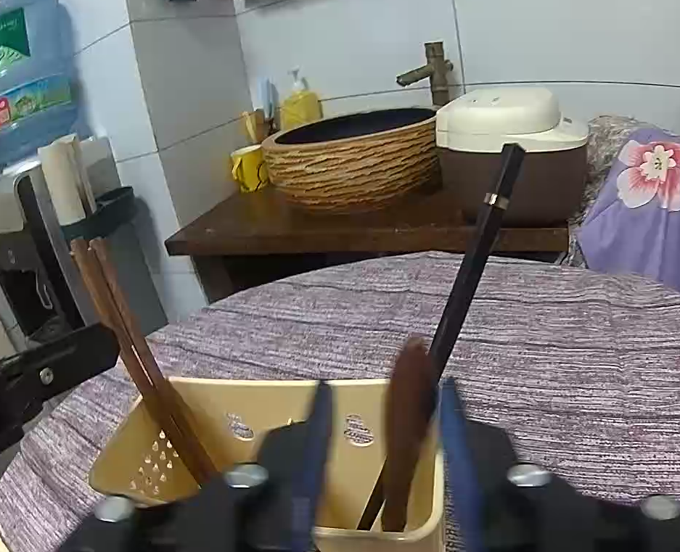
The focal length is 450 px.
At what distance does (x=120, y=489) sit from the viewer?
16.6 cm

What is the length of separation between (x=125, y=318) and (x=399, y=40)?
1.006m

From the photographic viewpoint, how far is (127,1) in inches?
28.84

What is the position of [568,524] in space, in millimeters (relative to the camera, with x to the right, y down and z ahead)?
(36, 40, 56)

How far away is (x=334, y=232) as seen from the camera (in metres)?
0.750

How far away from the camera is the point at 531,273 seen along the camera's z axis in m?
0.496

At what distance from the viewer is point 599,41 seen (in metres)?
0.795

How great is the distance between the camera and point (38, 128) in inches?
30.53

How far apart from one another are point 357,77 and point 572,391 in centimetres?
95.6

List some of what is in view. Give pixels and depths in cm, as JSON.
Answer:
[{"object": "dark wooden spoon", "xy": [407, 420], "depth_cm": 12.1}]

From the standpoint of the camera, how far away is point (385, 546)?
11.7cm

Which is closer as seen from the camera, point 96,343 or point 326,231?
point 96,343

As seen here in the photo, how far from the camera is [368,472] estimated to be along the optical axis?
0.659 feet

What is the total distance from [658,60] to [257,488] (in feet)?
3.758

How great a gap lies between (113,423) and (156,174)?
65.5 centimetres

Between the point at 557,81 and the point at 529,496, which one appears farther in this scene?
the point at 557,81

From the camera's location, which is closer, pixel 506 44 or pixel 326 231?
pixel 326 231

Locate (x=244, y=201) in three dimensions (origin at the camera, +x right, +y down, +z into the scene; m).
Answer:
(-0.229, -0.177, 1.042)
